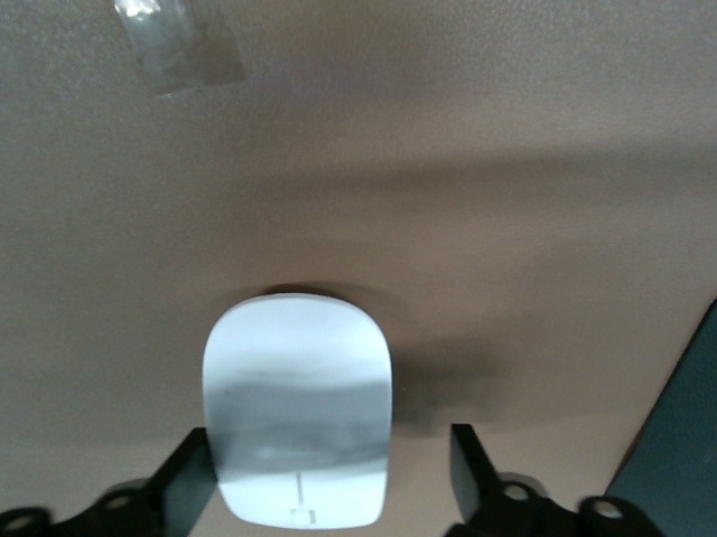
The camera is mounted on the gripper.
how far away is the mouse at (x=298, y=408) from the camera in this shot
13.5 cm, roughly.
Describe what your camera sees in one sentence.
A white computer mouse lies on a light brownish surface between your two black gripper fingers, with a piece of clear tape at the top left and part of a dark teal object at the right edge.
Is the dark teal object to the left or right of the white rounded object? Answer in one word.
Right
how far the surface at (x=242, y=473) from the mouse at (x=298, y=408)
It comes to 3.2 cm.
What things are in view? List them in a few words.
White mouse, clear tape, dark teal object, black gripper fingers
Estimate the distance from the camera to the surface at (x=242, y=473).
Depth: 14.2 cm.
